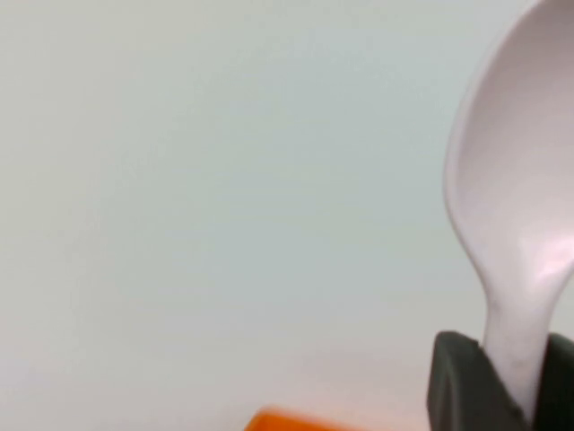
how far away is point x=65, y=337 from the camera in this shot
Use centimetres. 46.8 cm.
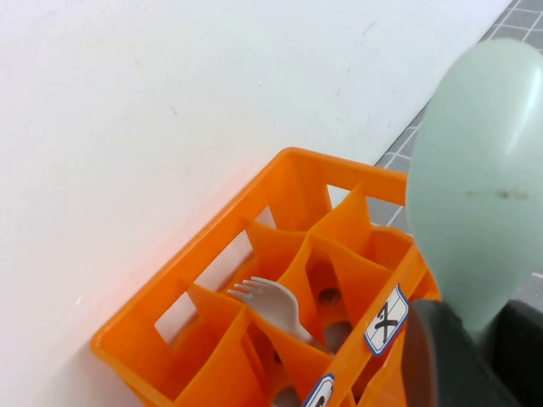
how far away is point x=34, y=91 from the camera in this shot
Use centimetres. 25.7 cm.
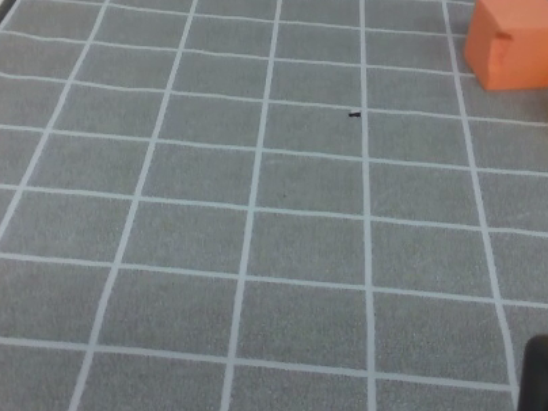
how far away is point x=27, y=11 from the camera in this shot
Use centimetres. 46.9 cm.
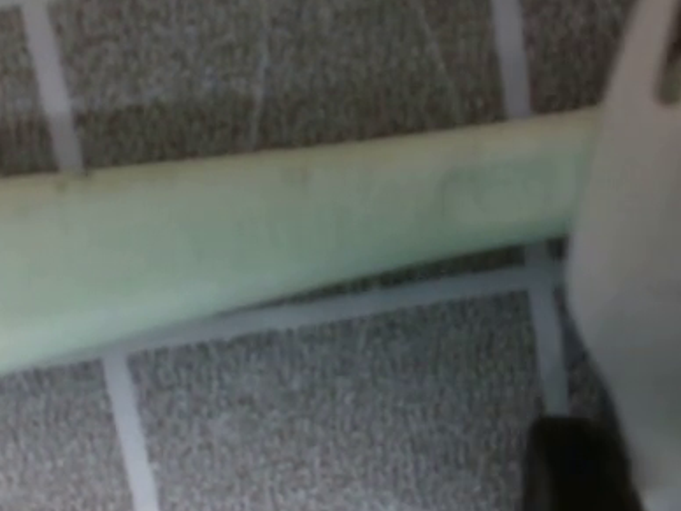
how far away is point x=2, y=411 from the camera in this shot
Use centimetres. 11.2 cm.
